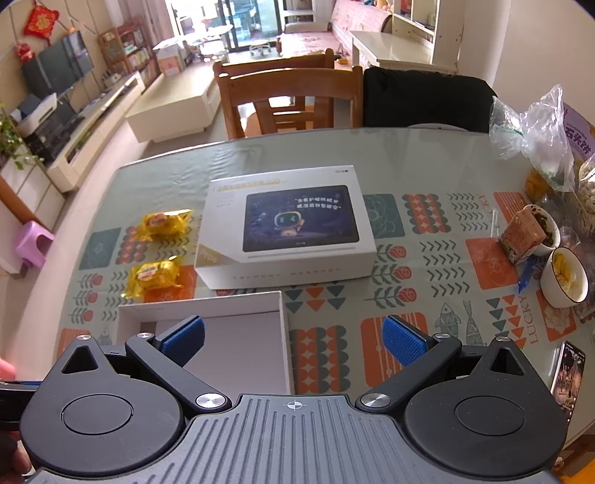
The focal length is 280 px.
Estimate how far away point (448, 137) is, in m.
0.59
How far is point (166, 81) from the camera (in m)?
2.02
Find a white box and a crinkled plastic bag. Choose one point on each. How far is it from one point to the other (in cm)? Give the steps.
White box: at (259, 237), depth: about 38.4 cm
Crinkled plastic bag: at (513, 135), depth: about 44.1 cm
Gap across the image: about 60.0 cm
Depth gap = 44.1 - 38.4 = 5.7 cm
Total distance = sqrt(gap across the image^2 + depth gap^2) = sqrt(60.0^2 + 5.7^2) = 60.3 cm
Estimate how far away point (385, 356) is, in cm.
34.9
